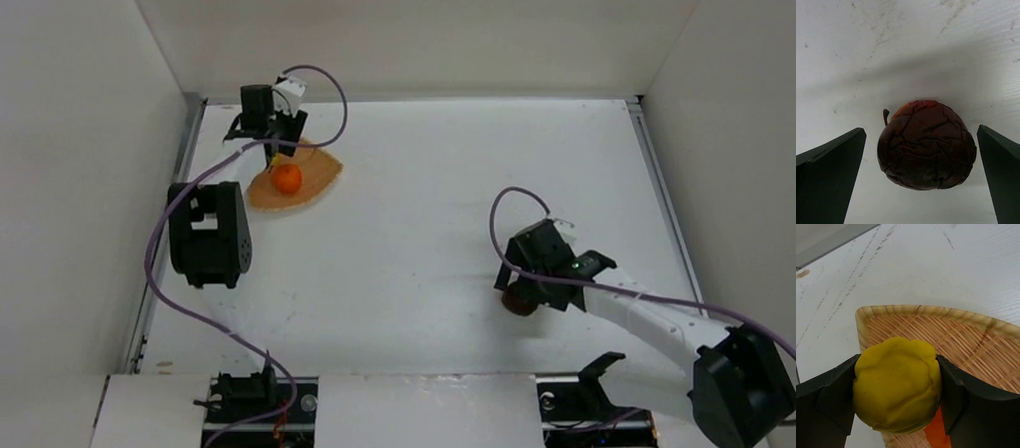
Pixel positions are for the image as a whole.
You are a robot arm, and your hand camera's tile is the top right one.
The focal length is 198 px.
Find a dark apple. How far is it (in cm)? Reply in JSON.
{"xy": [925, 144], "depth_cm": 12.1}
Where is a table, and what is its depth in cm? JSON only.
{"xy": [916, 34], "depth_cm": 14.6}
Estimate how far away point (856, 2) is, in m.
0.144
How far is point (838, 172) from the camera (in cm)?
10.7
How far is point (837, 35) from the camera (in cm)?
15.7
